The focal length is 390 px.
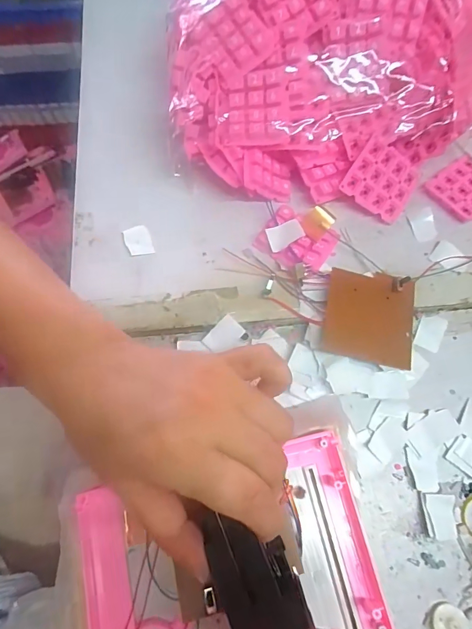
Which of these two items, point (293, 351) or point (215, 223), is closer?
point (293, 351)

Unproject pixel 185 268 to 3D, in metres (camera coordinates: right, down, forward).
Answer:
(-0.041, -0.038, 0.325)

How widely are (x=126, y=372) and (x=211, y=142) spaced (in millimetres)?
201

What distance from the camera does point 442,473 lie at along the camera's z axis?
28.3cm

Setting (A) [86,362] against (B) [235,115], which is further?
(B) [235,115]

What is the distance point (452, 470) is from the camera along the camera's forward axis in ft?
0.935

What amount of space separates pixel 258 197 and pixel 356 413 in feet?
0.639

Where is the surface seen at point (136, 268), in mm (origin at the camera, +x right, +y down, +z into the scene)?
(-82, -38, 323)

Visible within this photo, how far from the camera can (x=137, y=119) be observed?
384mm

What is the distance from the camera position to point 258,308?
0.312m

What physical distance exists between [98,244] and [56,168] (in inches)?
34.47

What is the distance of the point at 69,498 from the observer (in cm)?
23.6

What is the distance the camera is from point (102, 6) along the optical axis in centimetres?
44.6

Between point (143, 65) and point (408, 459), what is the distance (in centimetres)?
43.5

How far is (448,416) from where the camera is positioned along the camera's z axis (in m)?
0.296

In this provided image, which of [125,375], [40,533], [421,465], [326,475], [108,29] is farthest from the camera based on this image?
[108,29]

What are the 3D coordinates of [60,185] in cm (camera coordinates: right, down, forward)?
(-47.6, -35.1, 106.9)

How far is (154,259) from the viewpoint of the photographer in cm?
32.8

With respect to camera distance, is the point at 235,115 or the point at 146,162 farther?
the point at 146,162

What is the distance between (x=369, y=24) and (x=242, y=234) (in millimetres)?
180

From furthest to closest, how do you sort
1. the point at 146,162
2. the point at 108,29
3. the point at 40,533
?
1. the point at 108,29
2. the point at 146,162
3. the point at 40,533

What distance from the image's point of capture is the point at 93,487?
0.238 m

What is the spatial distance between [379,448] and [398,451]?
14mm
